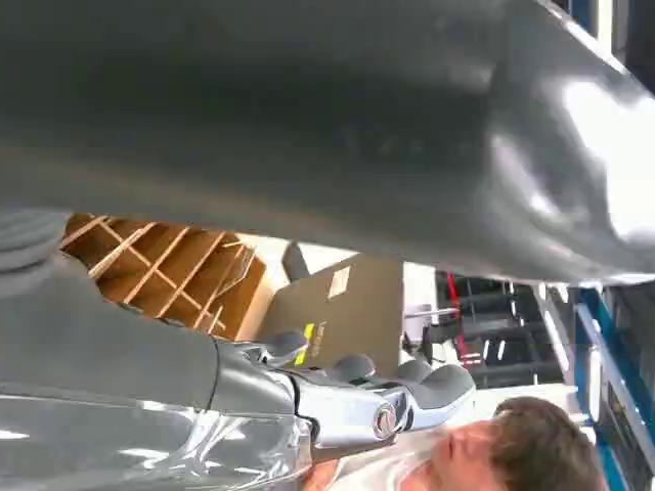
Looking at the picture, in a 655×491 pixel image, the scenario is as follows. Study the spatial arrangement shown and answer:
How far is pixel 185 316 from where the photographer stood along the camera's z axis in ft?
1.20

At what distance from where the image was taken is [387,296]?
56.3 cm

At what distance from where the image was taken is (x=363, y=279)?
63.4 centimetres

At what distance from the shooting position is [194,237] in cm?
43.0

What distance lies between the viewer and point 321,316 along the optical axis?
24.06 inches

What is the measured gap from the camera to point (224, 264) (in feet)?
1.41

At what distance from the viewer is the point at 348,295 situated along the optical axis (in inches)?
24.41

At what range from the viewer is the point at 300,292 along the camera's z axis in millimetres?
714

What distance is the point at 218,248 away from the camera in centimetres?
44.8
